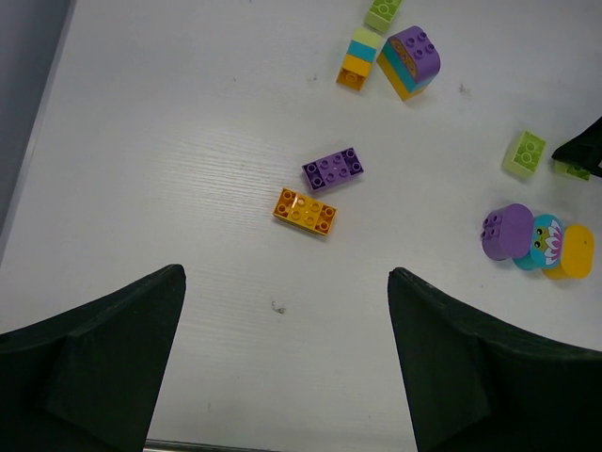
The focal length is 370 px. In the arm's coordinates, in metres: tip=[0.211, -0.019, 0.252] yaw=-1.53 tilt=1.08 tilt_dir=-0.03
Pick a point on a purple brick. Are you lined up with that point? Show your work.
Purple brick: at (337, 169)
Where the gripper would land if lowered straight down: (261, 292)
Offset right in the picture ≈ 0.077 m
Offset up in the picture ≈ 0.133 m
Picture right, in the arm's axes = (cos(yaw), sin(yaw)) = (cos(-1.53), sin(-1.53)) = (0.041, -0.999)
Picture up, in the arm's axes = (-sin(yaw), cos(yaw)) = (0.999, 0.041)
Move = offset right · picture right + offset up · picture up = 0.077 · (0.041, -0.999) + 0.133 · (0.999, 0.041) = (0.136, -0.071) m
Target = tip + move = (0.211, -0.019) + (0.136, -0.071) = (0.347, -0.090) m
Length of the move = √(0.136² + (-0.071)²) = 0.153 m
Lined up (within 0.02 m)? 0.153 ≥ 0.02, so no
